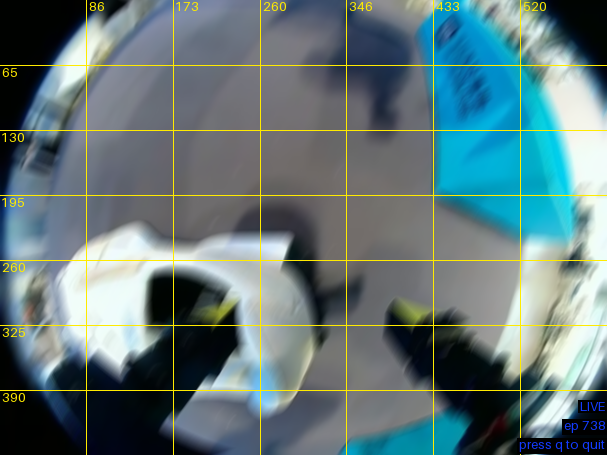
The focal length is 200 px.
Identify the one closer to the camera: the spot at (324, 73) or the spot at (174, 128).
the spot at (174, 128)
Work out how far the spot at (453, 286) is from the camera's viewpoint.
8.0 in
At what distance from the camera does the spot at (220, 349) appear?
2.8 in
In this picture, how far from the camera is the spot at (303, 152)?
6.6 in
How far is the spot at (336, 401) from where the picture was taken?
7.2 in
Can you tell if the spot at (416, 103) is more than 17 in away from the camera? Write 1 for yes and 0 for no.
0
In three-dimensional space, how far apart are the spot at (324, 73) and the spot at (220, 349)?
9.9 in
